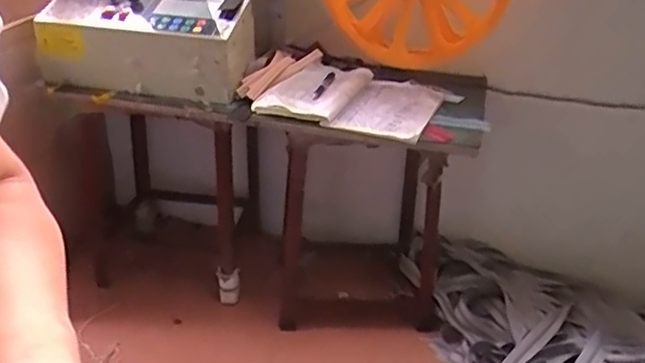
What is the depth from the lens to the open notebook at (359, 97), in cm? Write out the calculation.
Opposite edges: (270, 88), (431, 119)
Real size parallel to the image plane ≈ 31.0 cm
Size in the image = √((431 - 270)² + (119 - 88)²) = 164 px
Focal length ≈ 620 px
Depth = focal length × real size / size in the image = 620 × 31.0 / 164 = 117.2 cm
